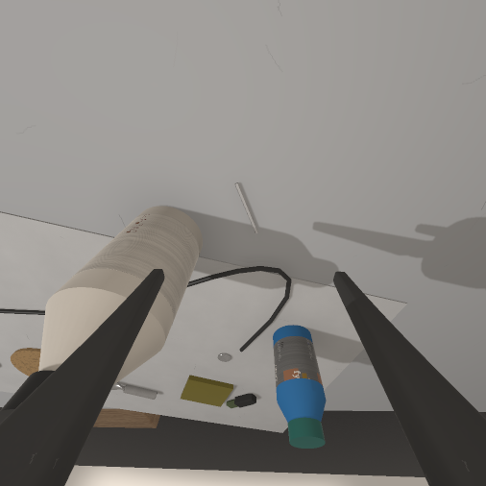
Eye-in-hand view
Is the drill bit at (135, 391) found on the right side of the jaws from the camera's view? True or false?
False.
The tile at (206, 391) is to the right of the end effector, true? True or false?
False.
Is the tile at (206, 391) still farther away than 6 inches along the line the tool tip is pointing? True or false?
False.
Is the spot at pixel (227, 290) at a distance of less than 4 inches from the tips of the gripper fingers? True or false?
False.
